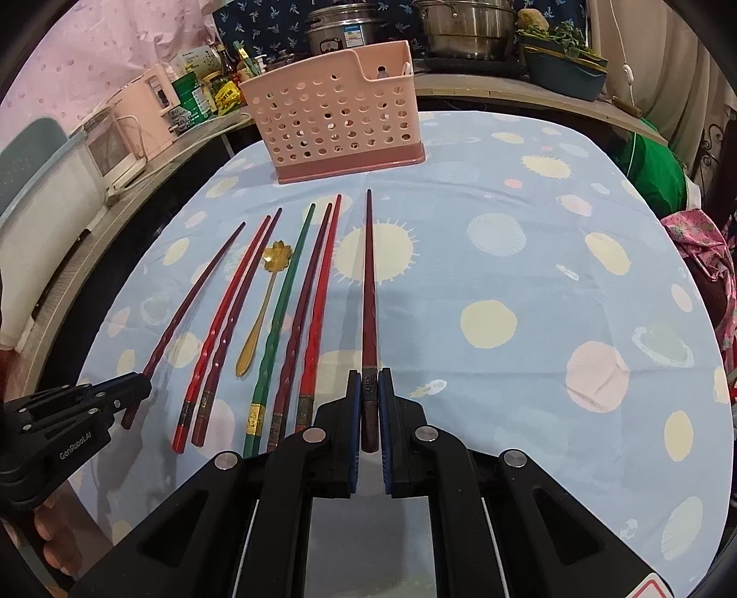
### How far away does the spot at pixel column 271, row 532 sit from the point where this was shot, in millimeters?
40mm

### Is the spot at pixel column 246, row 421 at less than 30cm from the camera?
Yes

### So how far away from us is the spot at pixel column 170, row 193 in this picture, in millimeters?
504mm

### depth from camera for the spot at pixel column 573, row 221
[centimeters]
19.7cm

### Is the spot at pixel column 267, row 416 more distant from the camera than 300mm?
No

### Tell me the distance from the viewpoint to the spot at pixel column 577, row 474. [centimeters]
9.9cm

